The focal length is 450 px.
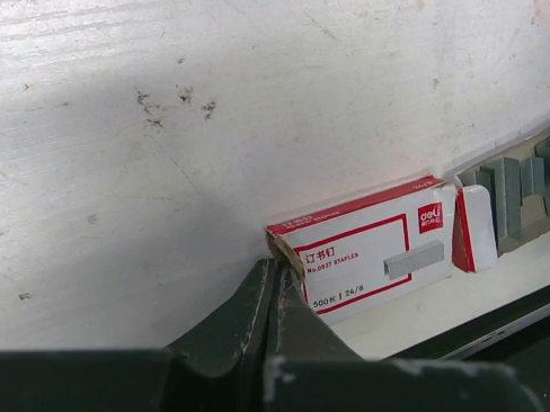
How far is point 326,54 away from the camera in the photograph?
0.140 m

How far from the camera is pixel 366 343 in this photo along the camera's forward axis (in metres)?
0.176

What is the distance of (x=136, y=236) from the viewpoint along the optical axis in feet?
0.436

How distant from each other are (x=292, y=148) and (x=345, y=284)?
0.162ft

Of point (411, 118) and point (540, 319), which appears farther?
point (540, 319)

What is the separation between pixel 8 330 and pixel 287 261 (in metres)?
0.083

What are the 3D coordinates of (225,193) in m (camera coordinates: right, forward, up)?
(-0.015, 0.139, 0.004)

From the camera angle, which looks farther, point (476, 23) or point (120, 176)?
point (476, 23)

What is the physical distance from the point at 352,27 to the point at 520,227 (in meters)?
0.111

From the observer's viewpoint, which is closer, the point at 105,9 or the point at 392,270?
the point at 105,9

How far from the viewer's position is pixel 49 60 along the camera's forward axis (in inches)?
4.50

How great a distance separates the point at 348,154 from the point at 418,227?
3.6 centimetres

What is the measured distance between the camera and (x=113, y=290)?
134 mm

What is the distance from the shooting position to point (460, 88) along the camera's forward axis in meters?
0.161

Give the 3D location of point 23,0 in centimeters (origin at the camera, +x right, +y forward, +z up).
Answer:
(-6.1, 11.0, 4.9)

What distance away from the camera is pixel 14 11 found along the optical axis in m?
0.109

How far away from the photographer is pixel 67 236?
0.413 feet

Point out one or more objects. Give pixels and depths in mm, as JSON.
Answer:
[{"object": "red-and-white staple box", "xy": [371, 253], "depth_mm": 151}]
